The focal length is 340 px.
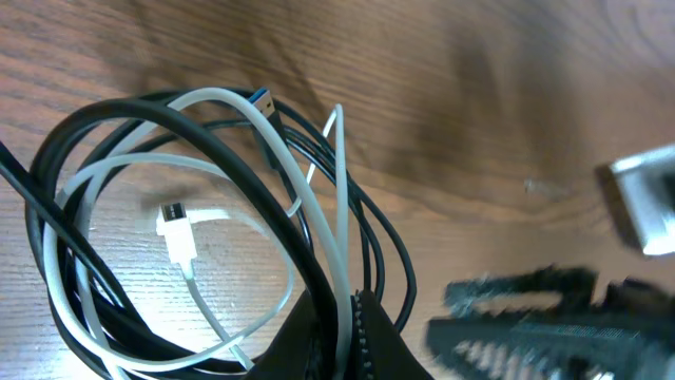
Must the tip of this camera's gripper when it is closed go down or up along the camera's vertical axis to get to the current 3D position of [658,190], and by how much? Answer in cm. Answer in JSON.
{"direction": "up", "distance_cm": 3.4}

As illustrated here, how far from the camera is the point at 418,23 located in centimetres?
27.9

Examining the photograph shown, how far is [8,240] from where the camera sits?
0.18 meters

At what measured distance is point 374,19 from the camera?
261 millimetres

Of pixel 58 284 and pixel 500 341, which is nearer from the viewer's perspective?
pixel 58 284

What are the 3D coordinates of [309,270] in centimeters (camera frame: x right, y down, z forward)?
(-0.7, 1.8, 7.7)

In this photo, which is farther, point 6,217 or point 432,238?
point 432,238

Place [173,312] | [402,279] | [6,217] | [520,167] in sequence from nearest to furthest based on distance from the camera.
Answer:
[6,217] → [173,312] → [402,279] → [520,167]

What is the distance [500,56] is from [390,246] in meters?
0.21

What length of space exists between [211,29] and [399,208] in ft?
0.62

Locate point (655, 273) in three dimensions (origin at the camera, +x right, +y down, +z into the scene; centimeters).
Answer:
(48.8, 12.9, 52.5)

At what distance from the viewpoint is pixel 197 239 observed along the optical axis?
8.61 inches

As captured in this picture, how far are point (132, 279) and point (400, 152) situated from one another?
209 millimetres

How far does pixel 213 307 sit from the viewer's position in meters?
0.23

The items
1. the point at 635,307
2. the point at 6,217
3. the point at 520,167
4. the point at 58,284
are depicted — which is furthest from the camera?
the point at 520,167

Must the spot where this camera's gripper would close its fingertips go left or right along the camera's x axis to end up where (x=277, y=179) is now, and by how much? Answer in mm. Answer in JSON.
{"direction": "left", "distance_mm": 39}

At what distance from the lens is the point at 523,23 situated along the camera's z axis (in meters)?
0.34

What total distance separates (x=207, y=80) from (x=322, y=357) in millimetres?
187

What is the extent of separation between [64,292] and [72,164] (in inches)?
3.97

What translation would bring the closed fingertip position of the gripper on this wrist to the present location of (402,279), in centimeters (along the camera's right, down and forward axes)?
(5.5, 4.4, 20.4)

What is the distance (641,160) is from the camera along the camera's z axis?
0.14 metres

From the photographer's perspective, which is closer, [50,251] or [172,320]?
[50,251]

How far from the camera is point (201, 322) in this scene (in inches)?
8.88

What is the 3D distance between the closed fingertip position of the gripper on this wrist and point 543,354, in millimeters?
92

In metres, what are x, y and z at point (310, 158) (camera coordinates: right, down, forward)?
(-0.019, -0.020, 0.216)

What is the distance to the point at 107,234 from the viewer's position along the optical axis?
0.20 m

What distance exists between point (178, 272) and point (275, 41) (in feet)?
0.54
